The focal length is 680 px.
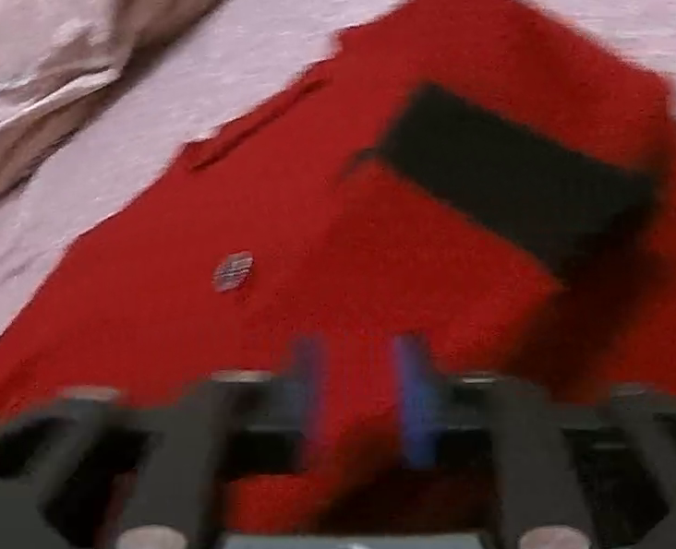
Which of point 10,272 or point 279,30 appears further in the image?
point 10,272

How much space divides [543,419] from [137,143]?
1.895 feet

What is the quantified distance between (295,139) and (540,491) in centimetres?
34.5

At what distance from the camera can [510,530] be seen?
6.2cm

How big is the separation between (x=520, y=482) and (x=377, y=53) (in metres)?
0.341

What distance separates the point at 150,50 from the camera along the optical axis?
72.4 centimetres

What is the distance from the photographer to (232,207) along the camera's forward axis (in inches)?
15.53

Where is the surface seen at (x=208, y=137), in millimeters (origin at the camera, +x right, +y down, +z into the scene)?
(-94, -98, 483)

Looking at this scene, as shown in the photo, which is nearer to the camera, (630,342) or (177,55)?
(630,342)

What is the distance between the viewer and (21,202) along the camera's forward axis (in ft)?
2.469

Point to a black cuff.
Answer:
[516,175]

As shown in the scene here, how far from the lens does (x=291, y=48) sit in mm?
504

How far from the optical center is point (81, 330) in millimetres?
421

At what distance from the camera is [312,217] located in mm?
331

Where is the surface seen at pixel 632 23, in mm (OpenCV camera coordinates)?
(131, -109, 270)

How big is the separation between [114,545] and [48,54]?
788 mm

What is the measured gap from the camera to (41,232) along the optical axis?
64.3 centimetres

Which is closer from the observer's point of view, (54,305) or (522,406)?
(522,406)
